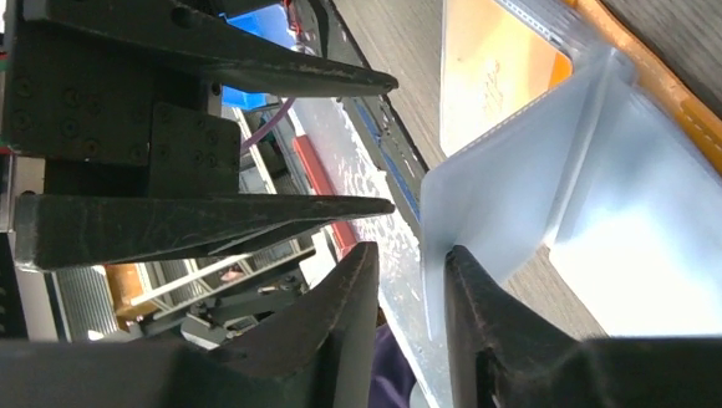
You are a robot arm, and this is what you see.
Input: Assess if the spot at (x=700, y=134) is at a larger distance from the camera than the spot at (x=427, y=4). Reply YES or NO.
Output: NO.
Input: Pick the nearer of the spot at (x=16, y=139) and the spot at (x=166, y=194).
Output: The spot at (x=16, y=139).
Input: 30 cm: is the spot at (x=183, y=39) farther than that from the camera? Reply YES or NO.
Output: NO.
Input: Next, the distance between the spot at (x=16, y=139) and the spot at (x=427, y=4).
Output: 16.1 cm.
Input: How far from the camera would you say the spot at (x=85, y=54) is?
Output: 18.5 cm.
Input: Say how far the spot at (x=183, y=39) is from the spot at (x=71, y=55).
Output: 3.4 cm.
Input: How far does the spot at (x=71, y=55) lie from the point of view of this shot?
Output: 18.1 cm.
